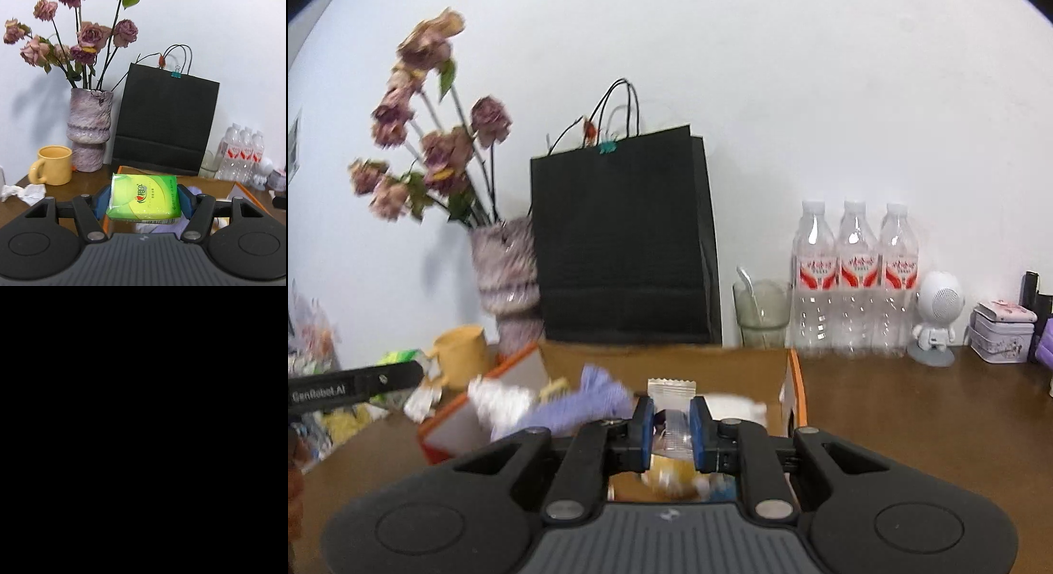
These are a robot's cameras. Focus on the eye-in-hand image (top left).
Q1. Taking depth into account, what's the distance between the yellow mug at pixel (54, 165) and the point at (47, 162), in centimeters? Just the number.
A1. 1.7

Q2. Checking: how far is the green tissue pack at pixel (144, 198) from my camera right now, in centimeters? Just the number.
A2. 12.7

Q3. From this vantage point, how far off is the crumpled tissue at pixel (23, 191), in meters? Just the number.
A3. 0.277

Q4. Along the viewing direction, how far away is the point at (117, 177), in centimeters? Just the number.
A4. 13.7

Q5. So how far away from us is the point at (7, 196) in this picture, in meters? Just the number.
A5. 0.258

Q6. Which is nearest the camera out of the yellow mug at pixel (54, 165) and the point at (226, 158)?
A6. yellow mug at pixel (54, 165)

